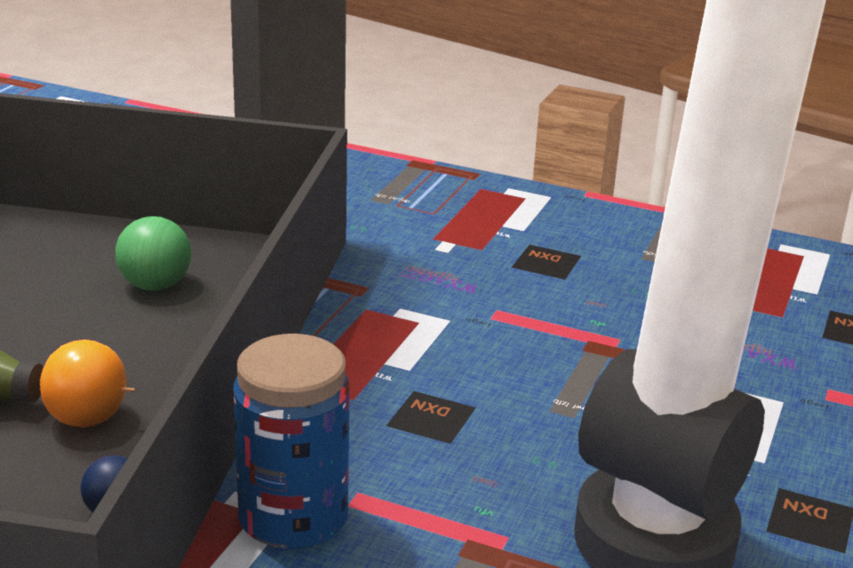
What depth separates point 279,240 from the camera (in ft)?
3.29

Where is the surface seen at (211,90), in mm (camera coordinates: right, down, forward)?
(-585, -525, 3486)

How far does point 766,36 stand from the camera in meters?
0.70

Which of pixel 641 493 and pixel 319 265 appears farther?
pixel 319 265

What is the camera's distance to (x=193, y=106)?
11.080 ft

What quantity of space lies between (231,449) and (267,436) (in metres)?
0.13

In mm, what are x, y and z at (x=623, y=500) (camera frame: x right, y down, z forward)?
(130, 143, 847)

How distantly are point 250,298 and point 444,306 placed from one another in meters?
0.27

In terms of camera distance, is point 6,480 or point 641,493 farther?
point 6,480

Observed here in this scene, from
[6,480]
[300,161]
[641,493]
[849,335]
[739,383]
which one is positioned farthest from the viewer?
[300,161]

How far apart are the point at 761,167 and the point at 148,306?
599 mm

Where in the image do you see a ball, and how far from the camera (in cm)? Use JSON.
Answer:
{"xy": [153, 253], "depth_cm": 111.9}

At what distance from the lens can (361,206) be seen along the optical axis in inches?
52.74

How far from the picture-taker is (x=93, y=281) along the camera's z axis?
3.838 feet

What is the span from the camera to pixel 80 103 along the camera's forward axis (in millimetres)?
1238

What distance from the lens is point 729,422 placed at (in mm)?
786

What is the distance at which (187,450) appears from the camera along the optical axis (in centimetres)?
83.3

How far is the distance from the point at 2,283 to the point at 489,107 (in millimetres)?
2410
